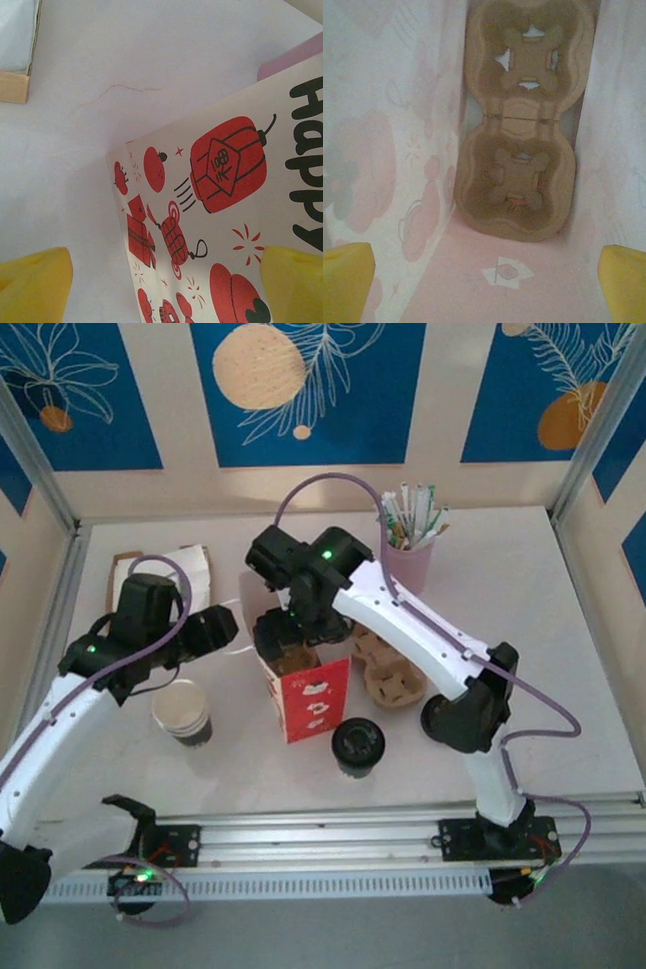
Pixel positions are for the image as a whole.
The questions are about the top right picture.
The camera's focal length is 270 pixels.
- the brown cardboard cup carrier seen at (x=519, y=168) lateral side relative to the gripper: right
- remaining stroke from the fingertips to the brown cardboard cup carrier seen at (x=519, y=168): 17.4 cm
